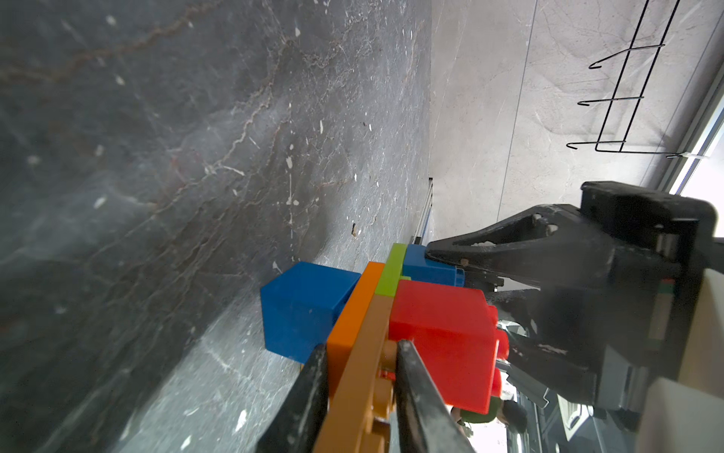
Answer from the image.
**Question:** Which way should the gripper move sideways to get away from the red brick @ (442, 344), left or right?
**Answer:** left

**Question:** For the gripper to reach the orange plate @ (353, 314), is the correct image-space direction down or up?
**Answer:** up

